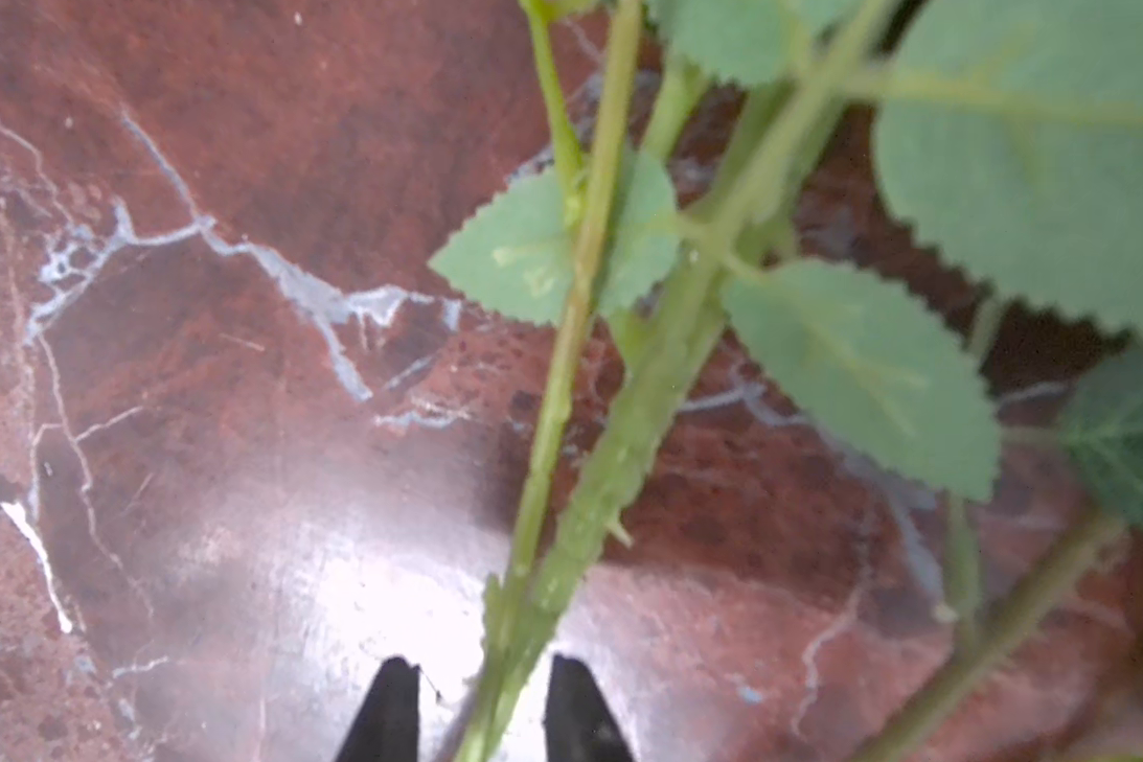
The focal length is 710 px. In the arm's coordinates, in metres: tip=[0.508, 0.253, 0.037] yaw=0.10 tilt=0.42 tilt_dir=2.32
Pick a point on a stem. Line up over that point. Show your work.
Stem: pixel (1068, 561)
Where the gripper would land: (498, 603)
Offset right in the image ≈ 0.078 m
Offset up in the image ≈ 0.015 m
Image right, in the arm's axes = (cos(yaw), sin(yaw)) = (cos(0.10), sin(0.10)) = (0.995, 0.100)
Image up, in the arm's axes = (-sin(yaw), cos(yaw)) = (-0.100, 0.995)
Move = offset right × image right + offset up × image up = 0.078 × (0.995, 0.100) + 0.015 × (-0.100, 0.995) = (0.076, 0.023) m
Target = tip + move = (0.508, 0.253) + (0.076, 0.023) = (0.584, 0.276) m
Distance to move = √(0.076² + 0.023²) = 0.079 m
Lined up before the move (within 0.02 m)? 0.079 ≥ 0.02, so no
